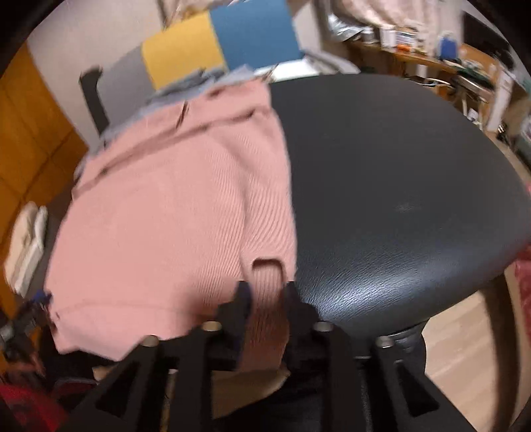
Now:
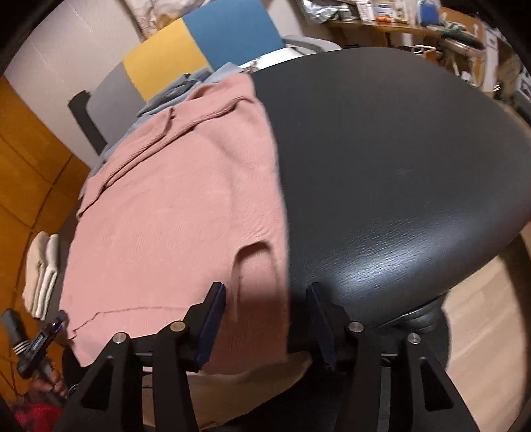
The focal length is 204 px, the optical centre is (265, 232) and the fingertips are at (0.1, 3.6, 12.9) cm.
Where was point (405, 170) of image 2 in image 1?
[409, 206]
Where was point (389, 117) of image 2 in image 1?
[397, 148]
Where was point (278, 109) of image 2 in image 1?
[293, 124]
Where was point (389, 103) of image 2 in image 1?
[399, 135]
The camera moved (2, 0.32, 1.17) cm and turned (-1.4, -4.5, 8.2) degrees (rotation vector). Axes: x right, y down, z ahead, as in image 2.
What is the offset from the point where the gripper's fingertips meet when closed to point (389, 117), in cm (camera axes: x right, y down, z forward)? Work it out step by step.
Same point in image 1: (397, 148)
Lens distortion: too large to triangulate
Depth ≈ 17.5 cm
Right of the camera ≈ 14.3 cm
Down from the camera ≈ -13.3 cm
Offset = (right, down, depth) − fingertips = (14.3, -13.3, 17.5) − (0.1, 3.6, 12.9) = (14.2, -16.9, 4.6) cm
Between the fingers? no
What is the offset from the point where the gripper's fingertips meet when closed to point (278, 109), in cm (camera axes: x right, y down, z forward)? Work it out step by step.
Same point in image 1: (293, 124)
Lens distortion: noticeable, but triangulation still works here
Without the rotation = (293, 124) rotated by (1.4, 4.5, -8.2) degrees = (293, 112)
Shift in x = 293 − 278 = 15 px
Pixels from centre = 293 − 265 = 28 px
Depth = (focal length × move right − pixels from centre × move ahead) ÷ shift = (204 × 2 − 28 × 1.17) ÷ 15 = (408 − 32.76) ÷ 15 = 375.24 ÷ 15 = 25.0 cm
Right of the camera ≈ 1.9 cm
Down from the camera ≈ -17.4 cm
Offset = (right, down, depth) − fingertips = (1.9, -17.4, 25.0) − (0.1, 3.6, 12.9) = (1.8, -21.0, 12.1) cm
Between the fingers? no
